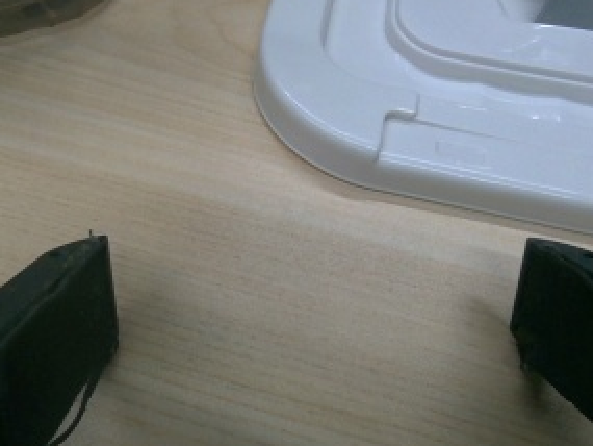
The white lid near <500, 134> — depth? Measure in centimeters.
11.5 cm, roughly.

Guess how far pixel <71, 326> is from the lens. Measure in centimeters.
It's 6.6 cm away.

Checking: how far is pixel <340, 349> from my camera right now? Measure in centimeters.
9.7 cm.

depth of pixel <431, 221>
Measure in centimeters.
11.3 cm.

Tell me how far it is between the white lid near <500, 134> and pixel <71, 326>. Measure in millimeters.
It's about 104 mm.

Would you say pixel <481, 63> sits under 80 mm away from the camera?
no

